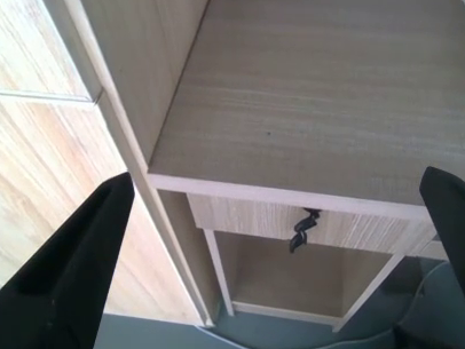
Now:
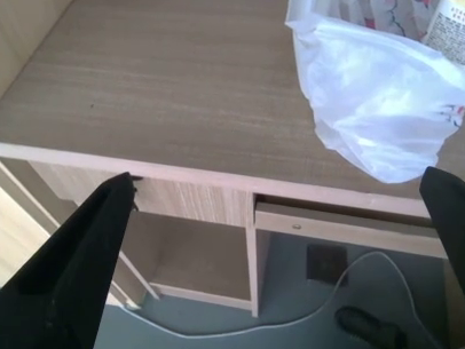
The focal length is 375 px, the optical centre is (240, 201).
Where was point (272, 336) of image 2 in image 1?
out of view
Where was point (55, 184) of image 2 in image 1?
[203, 215]
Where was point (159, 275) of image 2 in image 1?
[241, 294]
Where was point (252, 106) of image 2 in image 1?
[443, 133]
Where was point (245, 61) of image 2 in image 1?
[415, 81]
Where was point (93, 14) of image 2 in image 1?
[229, 29]
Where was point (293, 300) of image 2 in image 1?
[372, 313]
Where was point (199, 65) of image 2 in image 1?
[368, 86]
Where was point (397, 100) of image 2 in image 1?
out of view
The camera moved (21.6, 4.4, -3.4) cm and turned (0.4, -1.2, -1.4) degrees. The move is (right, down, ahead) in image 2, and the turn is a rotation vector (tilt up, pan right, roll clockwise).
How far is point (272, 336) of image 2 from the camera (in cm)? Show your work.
In image 1: out of view, so can't triangulate
Depth ≈ 96.0 cm
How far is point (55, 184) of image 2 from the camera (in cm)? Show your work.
In image 1: (203, 215)
Lens distortion: small
Corrected for the turn = (203, 215) rotated by (-0.4, 1.2, 1.4) degrees = (211, 217)
Disparity in x = 211 - 55 = 156 px
Pixels from centre = 211 - 240 = -29 px
Depth = (focal length · move right - pixels from centre · move ahead) / disparity = (375 · 21.6 - (-29) · (-3.4)) / 156 = (8100 - 98.6) / 156 = 8001.4 / 156 = 51.3 cm
